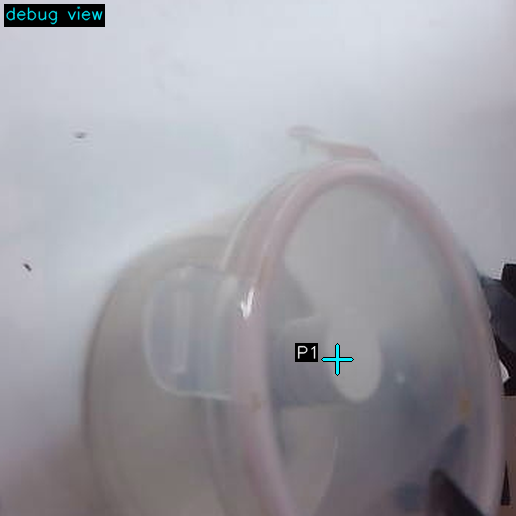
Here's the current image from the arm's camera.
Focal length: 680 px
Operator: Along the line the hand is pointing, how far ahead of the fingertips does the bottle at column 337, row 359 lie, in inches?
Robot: 4.8 inches.
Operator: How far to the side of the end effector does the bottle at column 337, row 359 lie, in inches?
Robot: That's 1.2 inches to the right.
